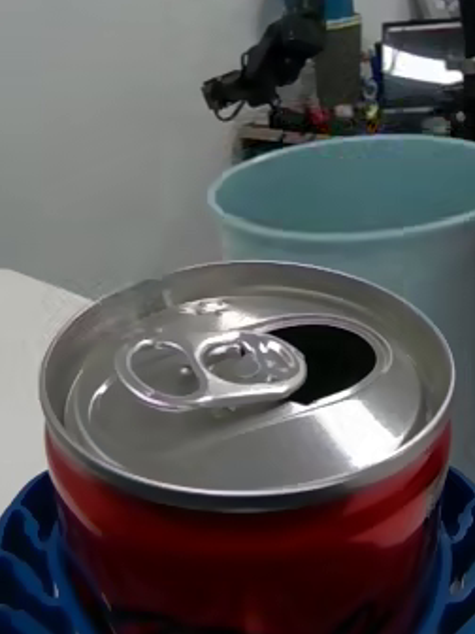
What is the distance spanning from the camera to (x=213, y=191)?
0.397 metres

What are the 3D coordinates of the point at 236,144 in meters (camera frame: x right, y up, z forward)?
(-0.003, 0.462, 1.944)

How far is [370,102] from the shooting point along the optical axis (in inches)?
78.01

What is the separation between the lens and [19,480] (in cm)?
56.2

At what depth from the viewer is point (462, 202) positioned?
429 mm

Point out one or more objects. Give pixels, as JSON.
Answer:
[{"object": "can", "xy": [251, 465]}]

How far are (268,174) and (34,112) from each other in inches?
46.24

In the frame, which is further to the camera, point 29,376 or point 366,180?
point 29,376

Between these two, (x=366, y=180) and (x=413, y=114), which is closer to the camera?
(x=366, y=180)

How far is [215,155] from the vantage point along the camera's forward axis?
1896mm

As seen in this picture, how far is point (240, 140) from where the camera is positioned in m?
1.946

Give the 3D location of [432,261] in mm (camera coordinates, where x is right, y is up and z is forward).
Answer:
(87, 25, 328)

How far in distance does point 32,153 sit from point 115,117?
0.743 feet

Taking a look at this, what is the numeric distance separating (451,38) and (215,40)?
59.1cm

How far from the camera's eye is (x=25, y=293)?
2.800 ft

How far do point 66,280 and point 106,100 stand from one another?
0.409 m

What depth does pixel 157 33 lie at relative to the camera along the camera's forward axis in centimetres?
165.9
